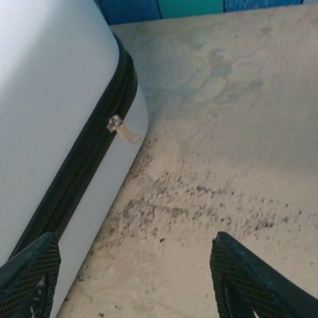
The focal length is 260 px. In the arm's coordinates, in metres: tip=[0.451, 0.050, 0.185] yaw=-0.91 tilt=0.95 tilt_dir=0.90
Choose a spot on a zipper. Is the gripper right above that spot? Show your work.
Zipper: pixel (84, 159)
Where the gripper would land: (195, 264)
Gap right in the image ≈ -0.064 m
Gap up in the image ≈ 0.073 m
Image right, in the arm's axes = (cos(yaw), sin(yaw)) = (cos(-0.91), sin(-0.91)) = (0.614, -0.790)
Image up, in the arm's axes = (-sin(yaw), cos(yaw)) = (0.790, 0.614)
Move = gap right * image right + gap up * image up = -0.064 * (0.614, -0.790) + 0.073 * (0.790, 0.614) = (0.018, 0.095) m
Target = tip + move = (0.451, 0.050) + (0.018, 0.095) = (0.469, 0.145) m
Distance to move = sqrt(0.018^2 + 0.095^2) = 0.097 m
Lined up (within 0.02 m)? 0.097 >= 0.02, so no
